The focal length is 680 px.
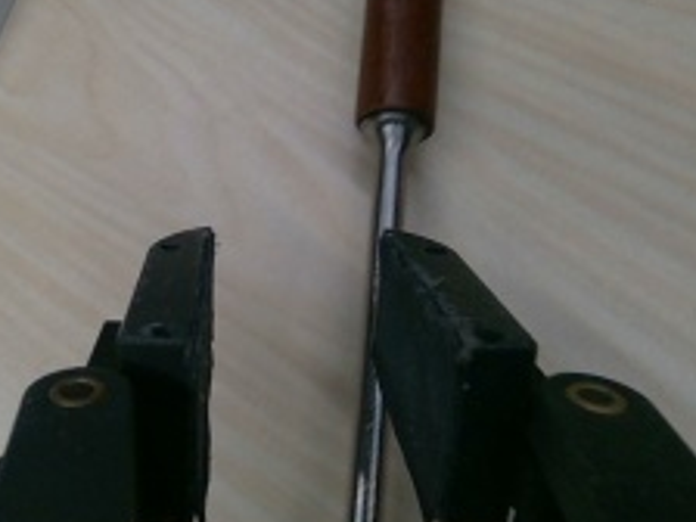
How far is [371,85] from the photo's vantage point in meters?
0.15

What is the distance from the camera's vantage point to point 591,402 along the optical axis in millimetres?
72

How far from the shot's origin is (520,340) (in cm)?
7.3

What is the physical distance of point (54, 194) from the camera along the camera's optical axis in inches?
6.19

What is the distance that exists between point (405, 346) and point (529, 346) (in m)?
0.02

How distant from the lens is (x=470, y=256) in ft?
0.51

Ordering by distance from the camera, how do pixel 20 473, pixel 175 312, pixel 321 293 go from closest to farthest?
pixel 20 473 < pixel 175 312 < pixel 321 293

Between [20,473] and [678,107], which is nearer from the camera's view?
[20,473]

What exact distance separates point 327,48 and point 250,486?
0.11 metres

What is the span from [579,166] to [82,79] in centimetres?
12.3

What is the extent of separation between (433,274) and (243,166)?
0.288 ft

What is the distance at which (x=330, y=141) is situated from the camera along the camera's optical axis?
0.16 meters

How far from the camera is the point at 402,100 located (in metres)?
0.15

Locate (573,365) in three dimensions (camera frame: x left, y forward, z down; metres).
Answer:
(-0.045, 0.150, 0.021)

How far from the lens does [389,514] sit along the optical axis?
140 mm

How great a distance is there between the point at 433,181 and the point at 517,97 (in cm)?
2.9

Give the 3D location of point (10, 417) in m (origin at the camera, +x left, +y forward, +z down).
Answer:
(0.075, 0.142, 0.035)

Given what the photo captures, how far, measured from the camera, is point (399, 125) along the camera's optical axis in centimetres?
15.2

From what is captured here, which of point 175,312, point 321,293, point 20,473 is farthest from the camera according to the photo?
point 321,293

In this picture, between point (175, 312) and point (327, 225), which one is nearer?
point (175, 312)

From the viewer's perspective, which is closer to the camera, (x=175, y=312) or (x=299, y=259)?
(x=175, y=312)

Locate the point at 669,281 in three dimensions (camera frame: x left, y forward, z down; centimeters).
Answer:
(-6.6, 15.6, 0.4)

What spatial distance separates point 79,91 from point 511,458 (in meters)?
0.14
